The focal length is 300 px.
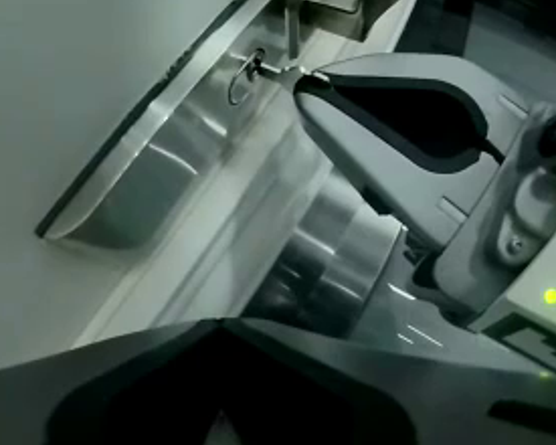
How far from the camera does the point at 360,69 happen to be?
14.5 centimetres

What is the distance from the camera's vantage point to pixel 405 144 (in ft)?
0.44

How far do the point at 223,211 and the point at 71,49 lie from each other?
0.439 ft

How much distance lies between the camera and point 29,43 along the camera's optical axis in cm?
6.0

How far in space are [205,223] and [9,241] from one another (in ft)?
0.38

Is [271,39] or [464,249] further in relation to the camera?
[271,39]

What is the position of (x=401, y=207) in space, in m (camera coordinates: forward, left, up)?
(0.133, -0.054, 0.006)

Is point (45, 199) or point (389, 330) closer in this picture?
point (45, 199)

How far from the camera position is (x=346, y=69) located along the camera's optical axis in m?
0.15

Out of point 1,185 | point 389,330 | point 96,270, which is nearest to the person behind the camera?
point 1,185

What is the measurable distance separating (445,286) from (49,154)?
0.558ft

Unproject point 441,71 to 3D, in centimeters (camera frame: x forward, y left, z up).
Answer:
(14.2, -8.8, 7.4)

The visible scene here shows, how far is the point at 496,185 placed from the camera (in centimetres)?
12.8

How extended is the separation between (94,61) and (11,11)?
0.115 ft

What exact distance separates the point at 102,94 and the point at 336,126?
0.10 meters

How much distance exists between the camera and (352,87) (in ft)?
0.47

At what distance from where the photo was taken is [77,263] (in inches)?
5.26

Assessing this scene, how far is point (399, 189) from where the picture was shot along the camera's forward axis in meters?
0.13

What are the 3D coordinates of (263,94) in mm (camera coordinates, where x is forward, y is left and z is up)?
(189, 7, 84)

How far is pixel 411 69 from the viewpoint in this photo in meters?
0.14

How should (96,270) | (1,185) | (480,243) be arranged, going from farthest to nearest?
(96,270) → (480,243) → (1,185)

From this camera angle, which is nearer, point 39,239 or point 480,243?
point 39,239

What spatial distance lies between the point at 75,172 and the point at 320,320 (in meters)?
0.54
